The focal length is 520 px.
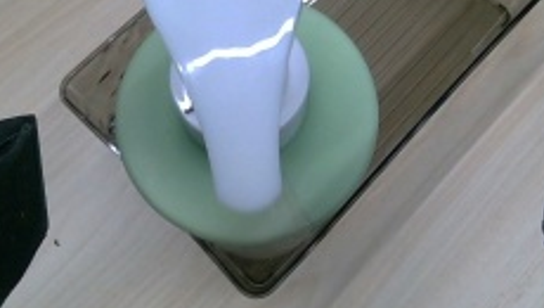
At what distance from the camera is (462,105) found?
0.345m

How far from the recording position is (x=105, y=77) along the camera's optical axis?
29.8 centimetres

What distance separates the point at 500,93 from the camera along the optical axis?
0.346 m

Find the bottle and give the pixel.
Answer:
(249, 143)

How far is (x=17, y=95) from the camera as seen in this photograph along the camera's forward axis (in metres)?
0.350

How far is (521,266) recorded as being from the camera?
0.324 meters

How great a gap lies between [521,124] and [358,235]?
131mm

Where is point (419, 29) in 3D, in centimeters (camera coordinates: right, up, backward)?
(10.3, 8.7, -35.6)

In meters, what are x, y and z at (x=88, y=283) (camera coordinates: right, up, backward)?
(-0.115, -0.080, -0.323)

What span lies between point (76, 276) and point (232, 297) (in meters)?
0.099

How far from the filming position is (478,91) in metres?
0.347

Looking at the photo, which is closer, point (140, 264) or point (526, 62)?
point (140, 264)

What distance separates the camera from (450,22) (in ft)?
1.172

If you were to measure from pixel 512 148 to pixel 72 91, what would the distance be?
0.274 m

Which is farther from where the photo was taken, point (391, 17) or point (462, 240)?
point (391, 17)

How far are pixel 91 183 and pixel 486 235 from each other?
0.253 metres

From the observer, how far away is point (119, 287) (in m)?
0.322
